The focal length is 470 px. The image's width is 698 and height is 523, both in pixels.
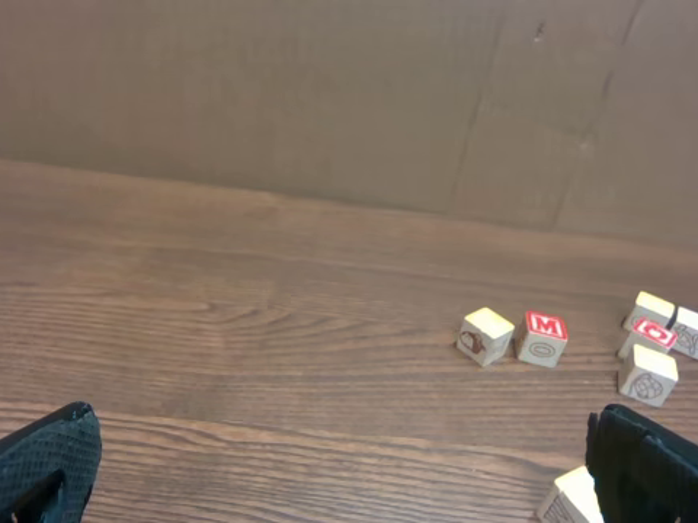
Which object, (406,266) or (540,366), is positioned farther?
(406,266)

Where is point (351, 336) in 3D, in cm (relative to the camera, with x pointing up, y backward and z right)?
(-6.1, -38.6, 0.2)

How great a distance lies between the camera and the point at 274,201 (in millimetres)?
594

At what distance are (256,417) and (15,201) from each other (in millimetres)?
397

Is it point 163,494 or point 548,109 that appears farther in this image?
point 548,109

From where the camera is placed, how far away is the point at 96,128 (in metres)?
0.590

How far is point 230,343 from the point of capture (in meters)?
0.357

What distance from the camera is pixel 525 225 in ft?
2.099

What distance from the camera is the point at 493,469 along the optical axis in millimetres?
293

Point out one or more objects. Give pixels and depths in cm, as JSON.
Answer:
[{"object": "cardboard wall", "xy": [309, 87], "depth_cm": 56.3}]

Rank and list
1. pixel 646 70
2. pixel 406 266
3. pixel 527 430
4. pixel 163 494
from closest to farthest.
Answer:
pixel 163 494 → pixel 527 430 → pixel 406 266 → pixel 646 70

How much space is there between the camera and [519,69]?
551 millimetres

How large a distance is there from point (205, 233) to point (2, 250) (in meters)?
0.182

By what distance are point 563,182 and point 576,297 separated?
0.628 ft

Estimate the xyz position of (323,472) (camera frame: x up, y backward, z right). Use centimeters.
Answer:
(-12.3, -27.3, -1.5)

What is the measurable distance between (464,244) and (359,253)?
0.137 metres

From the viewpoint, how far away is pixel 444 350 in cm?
38.7

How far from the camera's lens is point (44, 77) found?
56.3cm
